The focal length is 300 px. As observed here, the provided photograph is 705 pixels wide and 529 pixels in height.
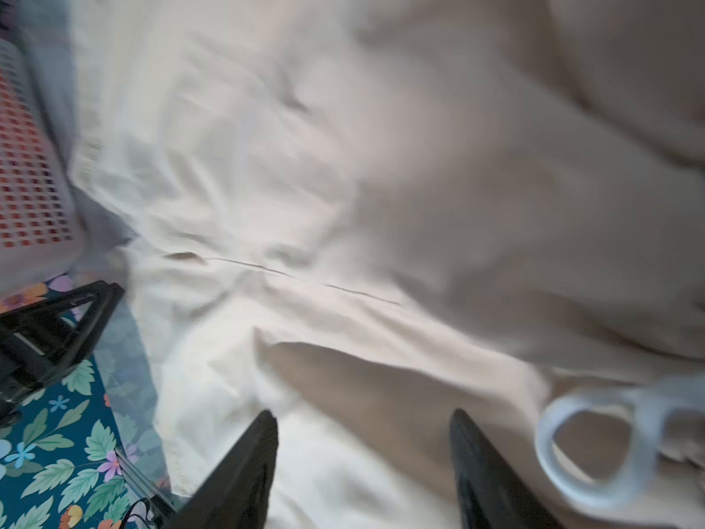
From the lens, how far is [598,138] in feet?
0.28

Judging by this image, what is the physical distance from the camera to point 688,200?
3.14 inches

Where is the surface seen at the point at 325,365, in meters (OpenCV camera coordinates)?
(-0.015, 0.057, 0.181)

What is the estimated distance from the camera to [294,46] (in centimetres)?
13.3

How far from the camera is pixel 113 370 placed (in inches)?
20.83

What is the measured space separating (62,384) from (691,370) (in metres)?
0.90

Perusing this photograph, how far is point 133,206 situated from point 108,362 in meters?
0.45

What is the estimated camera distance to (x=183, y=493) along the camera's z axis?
8.1 cm

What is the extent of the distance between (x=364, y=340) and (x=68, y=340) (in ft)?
0.99

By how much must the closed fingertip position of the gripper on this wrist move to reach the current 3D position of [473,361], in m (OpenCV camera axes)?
(0.052, -0.008, 0.035)

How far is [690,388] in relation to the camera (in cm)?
8.9

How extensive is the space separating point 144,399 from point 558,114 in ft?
1.89

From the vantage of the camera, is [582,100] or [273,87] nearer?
[582,100]

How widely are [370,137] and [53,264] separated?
19.53 inches

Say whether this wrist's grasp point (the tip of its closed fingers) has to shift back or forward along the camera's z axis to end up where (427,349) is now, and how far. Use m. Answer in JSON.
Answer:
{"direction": "forward", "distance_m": 0.048}

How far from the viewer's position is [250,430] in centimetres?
7.9

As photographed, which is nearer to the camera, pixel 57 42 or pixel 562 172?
pixel 562 172

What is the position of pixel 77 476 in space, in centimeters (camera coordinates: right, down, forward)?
(-56.4, 40.6, 63.5)

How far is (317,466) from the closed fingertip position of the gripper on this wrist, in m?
0.11

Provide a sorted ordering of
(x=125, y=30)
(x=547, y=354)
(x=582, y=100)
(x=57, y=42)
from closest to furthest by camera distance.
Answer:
(x=582, y=100) < (x=547, y=354) < (x=125, y=30) < (x=57, y=42)

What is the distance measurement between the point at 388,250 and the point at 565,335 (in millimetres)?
75

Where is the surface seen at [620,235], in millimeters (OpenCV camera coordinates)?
(84, -9, 90)

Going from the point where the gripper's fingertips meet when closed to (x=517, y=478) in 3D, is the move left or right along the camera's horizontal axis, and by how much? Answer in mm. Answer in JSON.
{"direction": "right", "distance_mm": 37}

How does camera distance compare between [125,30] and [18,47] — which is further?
[18,47]

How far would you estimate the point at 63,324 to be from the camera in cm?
30.0

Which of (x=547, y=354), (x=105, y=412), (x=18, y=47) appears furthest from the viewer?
(x=105, y=412)

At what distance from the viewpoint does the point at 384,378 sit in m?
0.16
